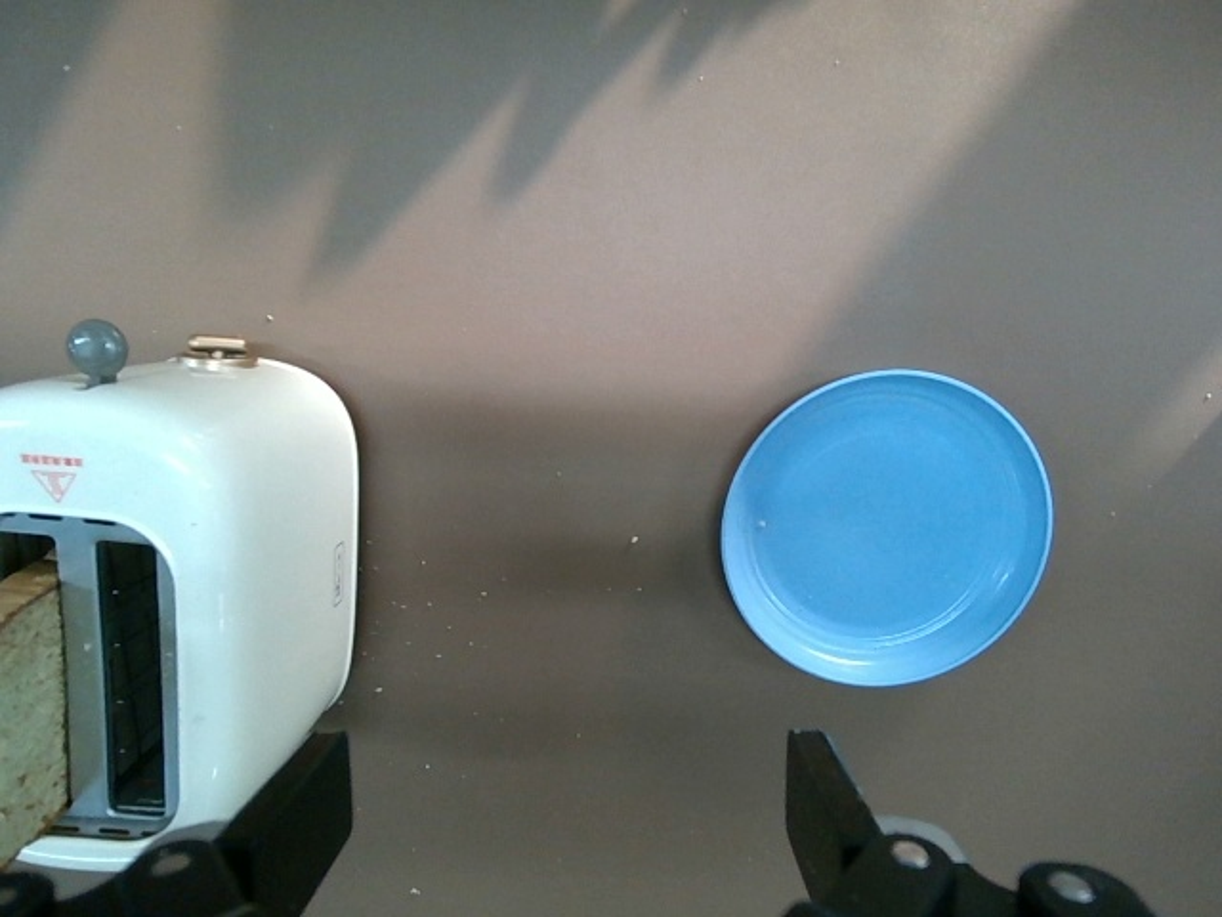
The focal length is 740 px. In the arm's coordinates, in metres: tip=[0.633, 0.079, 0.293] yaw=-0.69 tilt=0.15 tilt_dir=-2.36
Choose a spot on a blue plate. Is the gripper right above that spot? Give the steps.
Blue plate: pixel (888, 516)
Going straight down, the gripper lands at: (607, 453)
Offset right in the image ≈ 0.175 m
Offset up in the image ≈ -0.042 m
Image right, in the arm's axes = (cos(yaw), sin(yaw)) = (cos(-0.69), sin(-0.69)) = (0.771, -0.637)
Image up, in the arm's axes = (-sin(yaw), cos(yaw)) = (0.637, 0.771)
Move = offset right × image right + offset up × image up = 0.175 × (0.771, -0.637) + (-0.042) × (0.637, 0.771) = (0.108, -0.144) m
New position = tip + move = (0.633, 0.079) + (0.108, -0.144) = (0.741, -0.065) m
Length of the move = √(0.108² + (-0.144)²) = 0.180 m
Lined up (within 0.02 m)? 0.180 ≥ 0.02, so no
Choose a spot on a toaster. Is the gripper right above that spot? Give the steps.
Toaster: pixel (184, 486)
Going straight down, the gripper lands at: (607, 453)
Offset right in the image ≈ -0.165 m
Offset up in the image ≈ 0.026 m (as if seen from straight overhead; perspective puts the point's pixel below the landing spot)
Image right, in the arm's axes = (cos(yaw), sin(yaw)) = (cos(-0.69), sin(-0.69)) = (0.771, -0.637)
Image up, in the arm's axes = (-sin(yaw), cos(yaw)) = (0.637, 0.771)
Move = offset right × image right + offset up × image up = -0.165 × (0.771, -0.637) + 0.026 × (0.637, 0.771) = (-0.111, 0.125) m
New position = tip + move = (0.633, 0.079) + (-0.111, 0.125) = (0.522, 0.204) m
Length of the move = √((-0.111)² + 0.125²) = 0.167 m
Lined up (within 0.02 m)? 0.167 ≥ 0.02, so no
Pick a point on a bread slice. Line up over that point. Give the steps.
Bread slice: pixel (31, 625)
Going straight down, the gripper lands at: (607, 453)
Offset right in the image ≈ -0.226 m
Offset up in the image ≈ -0.026 m
Image right, in the arm's axes = (cos(yaw), sin(yaw)) = (cos(-0.69), sin(-0.69)) = (0.771, -0.637)
Image up, in the arm's axes = (-sin(yaw), cos(yaw)) = (0.637, 0.771)
Move = offset right × image right + offset up × image up = -0.226 × (0.771, -0.637) + (-0.026) × (0.637, 0.771) = (-0.191, 0.124) m
New position = tip + move = (0.633, 0.079) + (-0.191, 0.124) = (0.442, 0.203) m
Length of the move = √((-0.191)² + 0.124²) = 0.228 m
Already lined up (within 0.02 m)? 0.228 ≥ 0.02, so no
